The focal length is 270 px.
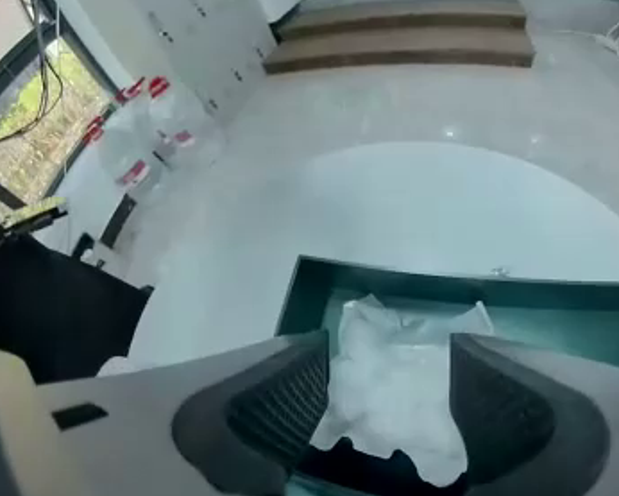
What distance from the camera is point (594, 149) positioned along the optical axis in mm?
832

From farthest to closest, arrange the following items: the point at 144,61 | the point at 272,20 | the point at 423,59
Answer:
the point at 272,20 → the point at 423,59 → the point at 144,61

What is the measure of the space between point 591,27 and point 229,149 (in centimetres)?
312.0

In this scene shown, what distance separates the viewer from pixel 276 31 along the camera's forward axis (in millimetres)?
1966

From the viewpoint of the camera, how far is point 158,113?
138.5 centimetres

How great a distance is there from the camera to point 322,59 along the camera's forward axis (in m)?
1.757

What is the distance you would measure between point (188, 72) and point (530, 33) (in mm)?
2613

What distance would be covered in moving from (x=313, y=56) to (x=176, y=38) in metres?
0.978

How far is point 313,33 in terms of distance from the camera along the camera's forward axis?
1847 millimetres

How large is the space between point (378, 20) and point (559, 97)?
4.696ft

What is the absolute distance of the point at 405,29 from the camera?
60.03 inches

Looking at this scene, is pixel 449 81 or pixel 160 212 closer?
pixel 449 81

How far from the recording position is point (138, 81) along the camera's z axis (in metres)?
1.298

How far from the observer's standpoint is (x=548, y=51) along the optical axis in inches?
45.22

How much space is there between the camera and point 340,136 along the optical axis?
1.485 metres

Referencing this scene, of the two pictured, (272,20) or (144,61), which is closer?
(144,61)

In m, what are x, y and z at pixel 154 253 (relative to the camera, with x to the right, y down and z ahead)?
(-0.893, 0.050, 1.557)

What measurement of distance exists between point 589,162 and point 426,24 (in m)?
1.508

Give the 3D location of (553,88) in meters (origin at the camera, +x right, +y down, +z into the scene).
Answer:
(1.466, -0.957, 1.042)

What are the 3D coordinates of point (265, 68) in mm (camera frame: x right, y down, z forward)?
(-435, -1465, 2018)

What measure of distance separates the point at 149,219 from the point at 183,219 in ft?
1.015

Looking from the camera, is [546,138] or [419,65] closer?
[546,138]

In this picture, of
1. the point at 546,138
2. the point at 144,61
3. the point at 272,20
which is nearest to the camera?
the point at 546,138
